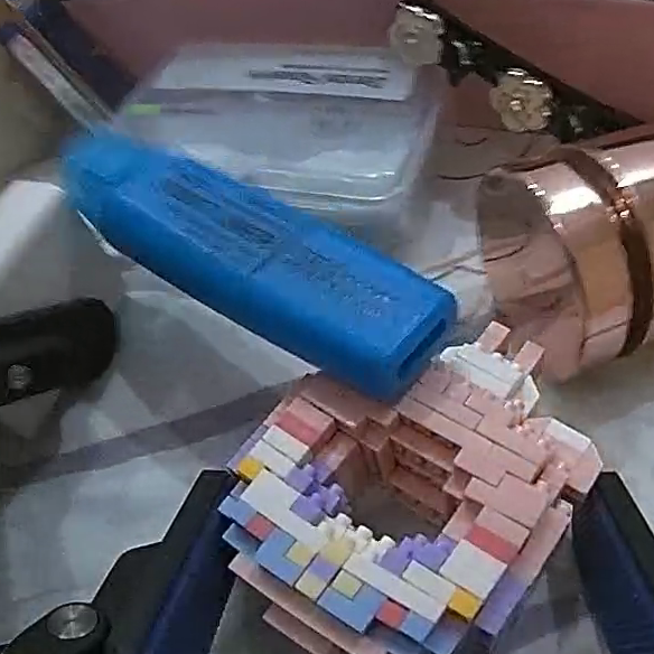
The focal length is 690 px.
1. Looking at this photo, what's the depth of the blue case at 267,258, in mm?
112
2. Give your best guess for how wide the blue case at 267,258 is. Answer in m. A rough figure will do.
0.02
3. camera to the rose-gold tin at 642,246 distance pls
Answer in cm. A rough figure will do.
12
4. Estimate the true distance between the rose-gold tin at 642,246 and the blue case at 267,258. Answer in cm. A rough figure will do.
7
